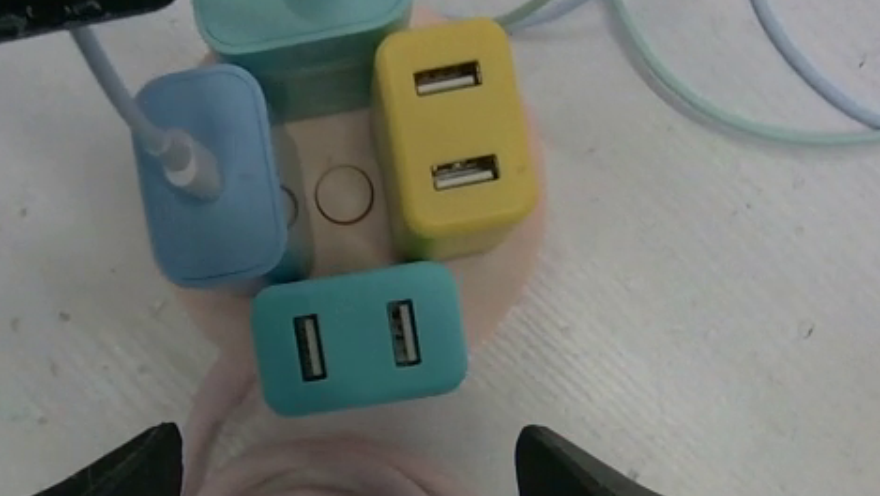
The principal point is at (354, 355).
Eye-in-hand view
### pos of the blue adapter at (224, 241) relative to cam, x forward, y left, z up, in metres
(0.143, 0.025, 0.022)

